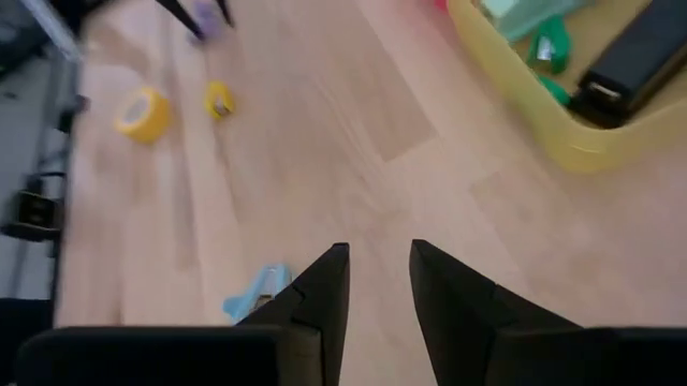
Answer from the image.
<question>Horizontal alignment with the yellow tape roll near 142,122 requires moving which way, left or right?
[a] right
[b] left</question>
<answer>b</answer>
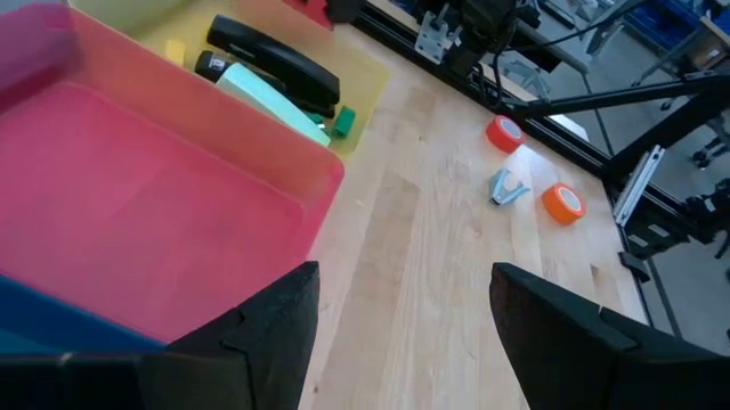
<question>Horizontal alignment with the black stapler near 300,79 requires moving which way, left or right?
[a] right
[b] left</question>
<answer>b</answer>
